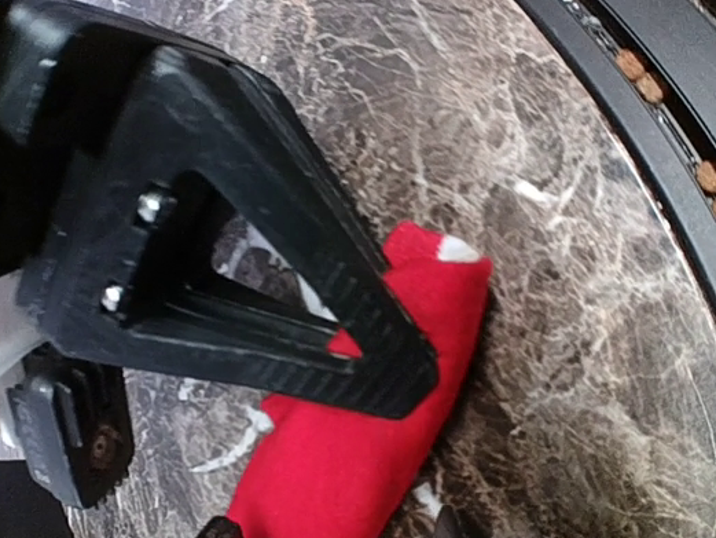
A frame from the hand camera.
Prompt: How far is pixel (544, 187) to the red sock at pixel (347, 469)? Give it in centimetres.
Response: 8.2

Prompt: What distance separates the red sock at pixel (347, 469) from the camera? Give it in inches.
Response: 4.0

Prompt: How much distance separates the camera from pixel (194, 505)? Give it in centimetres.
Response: 16.5

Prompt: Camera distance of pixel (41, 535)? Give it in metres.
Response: 0.217

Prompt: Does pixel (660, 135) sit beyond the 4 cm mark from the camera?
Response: yes

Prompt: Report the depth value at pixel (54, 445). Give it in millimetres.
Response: 106

